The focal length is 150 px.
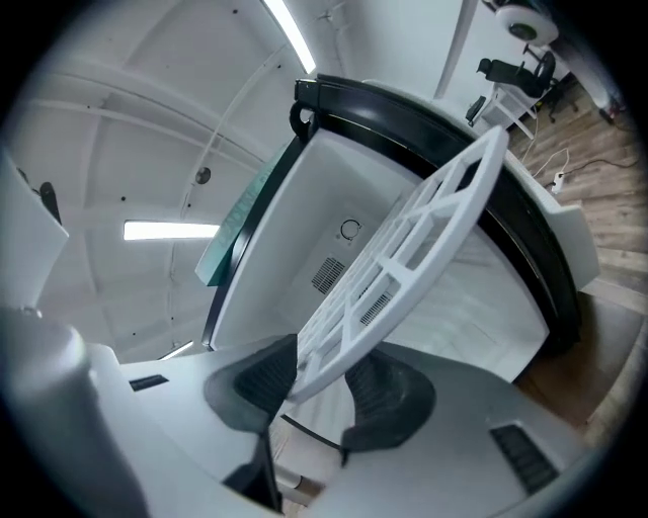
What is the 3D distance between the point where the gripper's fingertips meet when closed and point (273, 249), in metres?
0.142

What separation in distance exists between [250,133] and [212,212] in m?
1.439

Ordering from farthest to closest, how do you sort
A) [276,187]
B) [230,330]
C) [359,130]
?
[230,330] → [276,187] → [359,130]

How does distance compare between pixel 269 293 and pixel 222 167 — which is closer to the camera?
pixel 269 293

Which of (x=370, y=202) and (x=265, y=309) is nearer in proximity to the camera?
(x=370, y=202)

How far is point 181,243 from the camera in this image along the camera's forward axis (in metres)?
1.813

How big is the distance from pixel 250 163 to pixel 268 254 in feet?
9.304

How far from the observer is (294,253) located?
0.286 metres

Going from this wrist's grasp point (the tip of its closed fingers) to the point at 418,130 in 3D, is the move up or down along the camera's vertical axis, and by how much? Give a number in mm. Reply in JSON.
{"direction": "up", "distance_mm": 148}

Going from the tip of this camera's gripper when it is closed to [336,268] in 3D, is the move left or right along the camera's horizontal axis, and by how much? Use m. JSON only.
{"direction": "right", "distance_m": 0.039}

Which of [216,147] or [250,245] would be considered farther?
[216,147]

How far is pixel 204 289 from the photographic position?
8.496 feet

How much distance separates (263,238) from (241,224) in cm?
3.6

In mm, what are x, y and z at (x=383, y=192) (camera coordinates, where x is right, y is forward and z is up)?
(74, 172, 83)

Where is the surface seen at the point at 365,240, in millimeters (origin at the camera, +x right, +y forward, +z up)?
(93, 330, 44)

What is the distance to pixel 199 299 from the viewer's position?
2579 millimetres

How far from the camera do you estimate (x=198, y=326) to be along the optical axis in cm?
260.6

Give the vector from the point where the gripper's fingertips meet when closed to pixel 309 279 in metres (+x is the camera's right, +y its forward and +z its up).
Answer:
(-0.027, 0.270, 0.004)

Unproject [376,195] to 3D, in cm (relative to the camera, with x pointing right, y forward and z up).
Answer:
(7.3, 19.5, 8.8)

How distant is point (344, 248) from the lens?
345mm

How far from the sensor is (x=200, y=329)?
103.30 inches

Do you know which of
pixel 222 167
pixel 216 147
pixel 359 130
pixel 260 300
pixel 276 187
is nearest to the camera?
pixel 359 130

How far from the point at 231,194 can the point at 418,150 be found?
299.6 centimetres

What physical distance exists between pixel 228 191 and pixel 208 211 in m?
0.482

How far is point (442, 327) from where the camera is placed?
0.290 m

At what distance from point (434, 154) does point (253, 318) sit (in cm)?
37.9

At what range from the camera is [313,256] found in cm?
36.6
